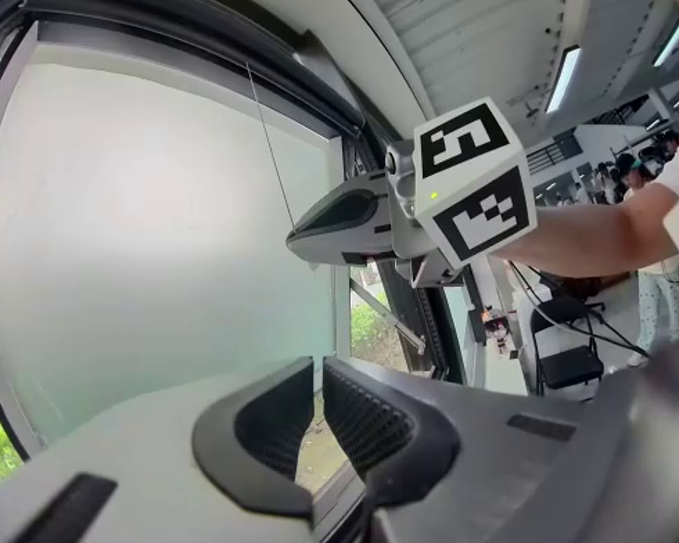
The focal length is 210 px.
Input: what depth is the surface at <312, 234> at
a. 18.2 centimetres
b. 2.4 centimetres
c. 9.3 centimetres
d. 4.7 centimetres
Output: a
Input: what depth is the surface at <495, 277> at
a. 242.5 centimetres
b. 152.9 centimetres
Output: a
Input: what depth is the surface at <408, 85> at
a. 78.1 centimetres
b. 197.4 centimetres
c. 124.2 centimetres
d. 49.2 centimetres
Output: c
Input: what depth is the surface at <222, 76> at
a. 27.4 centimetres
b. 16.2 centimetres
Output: a
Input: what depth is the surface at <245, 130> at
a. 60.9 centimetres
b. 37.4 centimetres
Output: b
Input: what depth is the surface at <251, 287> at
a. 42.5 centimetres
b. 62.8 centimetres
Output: a
